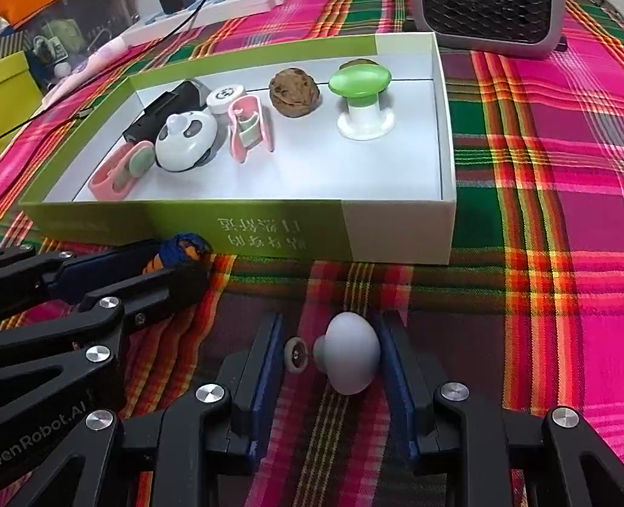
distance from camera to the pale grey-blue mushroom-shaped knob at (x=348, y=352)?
Around 10.6cm
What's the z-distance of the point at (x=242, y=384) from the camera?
Around 8.6cm
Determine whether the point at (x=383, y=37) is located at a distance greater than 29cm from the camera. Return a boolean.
False
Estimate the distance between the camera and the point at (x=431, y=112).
Around 19.4cm
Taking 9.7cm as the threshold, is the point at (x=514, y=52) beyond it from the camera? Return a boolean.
True
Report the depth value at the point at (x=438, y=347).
Around 12.1cm
